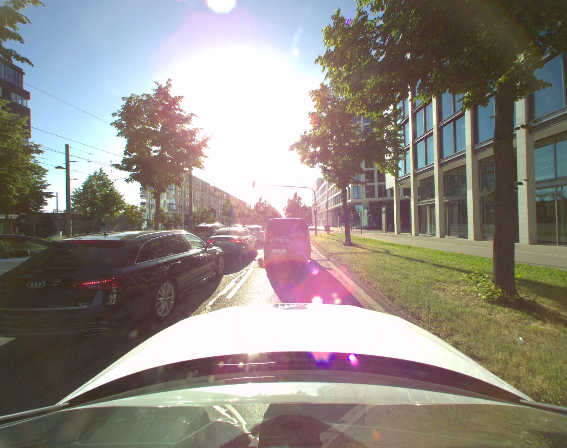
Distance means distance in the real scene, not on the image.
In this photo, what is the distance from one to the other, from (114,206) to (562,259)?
33.8 meters

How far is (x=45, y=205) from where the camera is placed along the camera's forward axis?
27.2m

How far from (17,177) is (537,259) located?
95.8 ft

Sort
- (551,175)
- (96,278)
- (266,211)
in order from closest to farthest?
1. (96,278)
2. (551,175)
3. (266,211)

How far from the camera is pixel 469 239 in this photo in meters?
17.0

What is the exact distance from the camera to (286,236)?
758cm

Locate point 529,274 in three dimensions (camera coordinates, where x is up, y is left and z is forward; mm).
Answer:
(-1372, -6512, 5702)

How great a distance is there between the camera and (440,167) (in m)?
20.4

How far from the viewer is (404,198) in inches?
1832

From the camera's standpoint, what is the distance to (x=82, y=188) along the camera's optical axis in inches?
1285

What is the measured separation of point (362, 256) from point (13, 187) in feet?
73.0

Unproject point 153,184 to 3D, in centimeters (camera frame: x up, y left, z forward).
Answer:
(247, 873, 1378)

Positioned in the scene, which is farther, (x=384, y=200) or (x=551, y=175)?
(x=384, y=200)

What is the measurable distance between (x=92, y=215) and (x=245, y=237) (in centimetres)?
3998

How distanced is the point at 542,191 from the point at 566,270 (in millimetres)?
11610

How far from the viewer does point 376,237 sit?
76.4 ft

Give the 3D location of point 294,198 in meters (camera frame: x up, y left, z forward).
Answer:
(7.72, -2.32, 69.22)

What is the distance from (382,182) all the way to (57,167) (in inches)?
2002

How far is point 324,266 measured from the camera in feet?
25.7

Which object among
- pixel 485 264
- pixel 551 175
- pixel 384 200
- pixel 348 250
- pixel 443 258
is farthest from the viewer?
pixel 384 200

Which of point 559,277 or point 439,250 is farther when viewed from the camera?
point 439,250

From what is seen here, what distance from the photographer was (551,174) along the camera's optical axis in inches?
535

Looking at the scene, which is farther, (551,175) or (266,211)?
(266,211)
